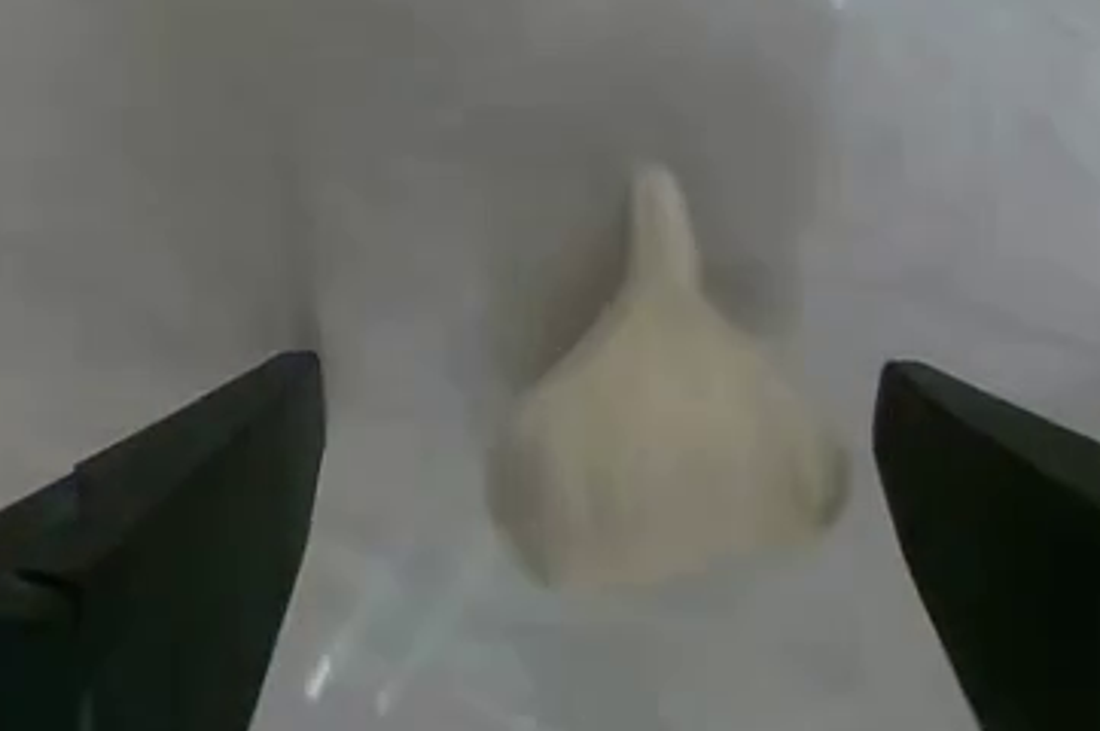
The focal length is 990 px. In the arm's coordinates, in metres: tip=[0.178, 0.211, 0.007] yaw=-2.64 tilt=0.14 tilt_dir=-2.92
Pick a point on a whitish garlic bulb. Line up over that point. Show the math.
Whitish garlic bulb: at (665, 434)
Where the gripper would land: (613, 390)
Gap right in the image ≈ 0.002 m
Gap up in the image ≈ 0.004 m
Image right, in the arm's axes = (cos(yaw), sin(yaw)) = (cos(-2.64), sin(-2.64)) = (-0.877, -0.481)
Image up, in the arm's axes = (-sin(yaw), cos(yaw)) = (0.481, -0.877)
Move = gap right × image right + gap up × image up = 0.002 × (-0.877, -0.481) + 0.004 × (0.481, -0.877) = (0.000, -0.004) m
Goal = tip + move = (0.178, 0.211) + (0.000, -0.004) = (0.178, 0.207) m
Distance to move = √(0.000² + (-0.004)²) = 0.004 m
Lined up already (within 0.02 m)? 0.004 < 0.02, so yes
